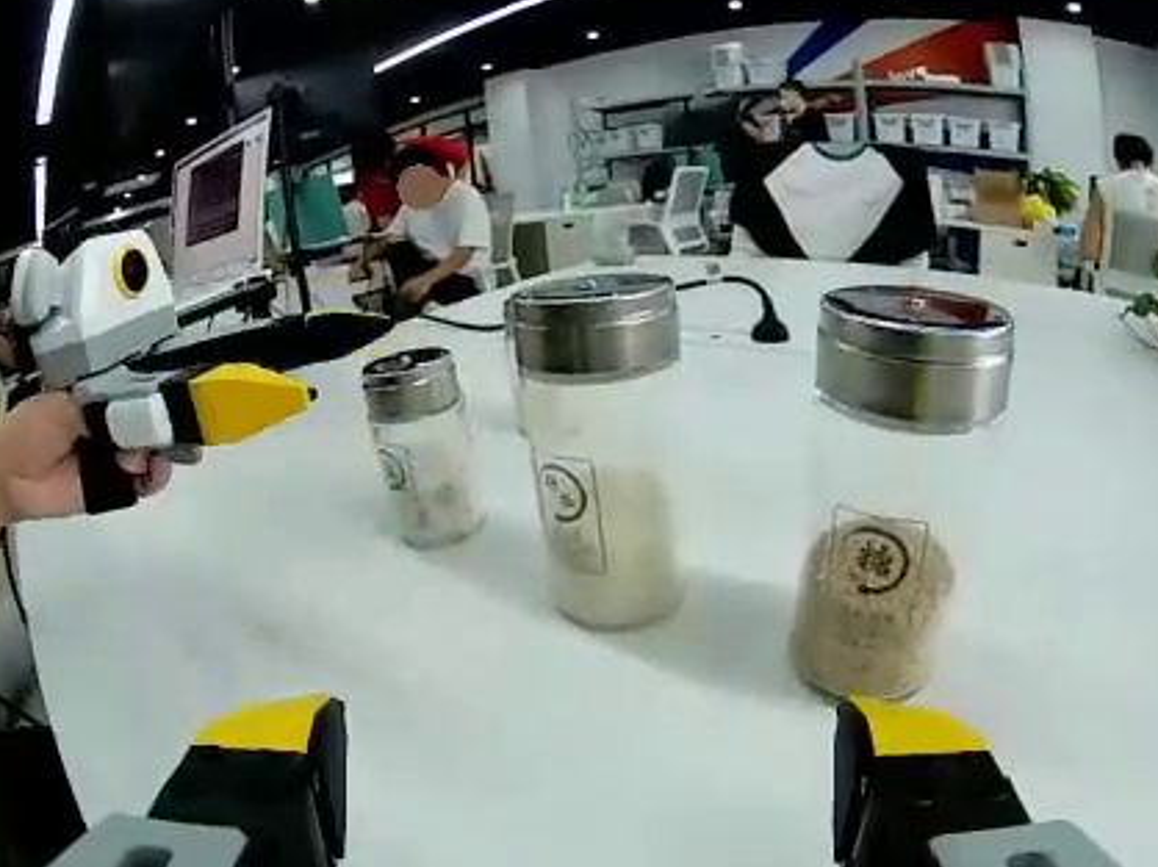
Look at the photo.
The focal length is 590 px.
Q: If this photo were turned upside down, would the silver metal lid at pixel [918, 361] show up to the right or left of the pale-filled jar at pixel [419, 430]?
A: left
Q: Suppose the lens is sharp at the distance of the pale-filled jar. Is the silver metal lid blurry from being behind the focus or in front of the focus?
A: in front of the focus
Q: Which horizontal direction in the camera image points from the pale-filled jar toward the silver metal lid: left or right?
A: right
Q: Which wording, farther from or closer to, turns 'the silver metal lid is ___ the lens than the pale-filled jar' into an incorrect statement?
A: farther from
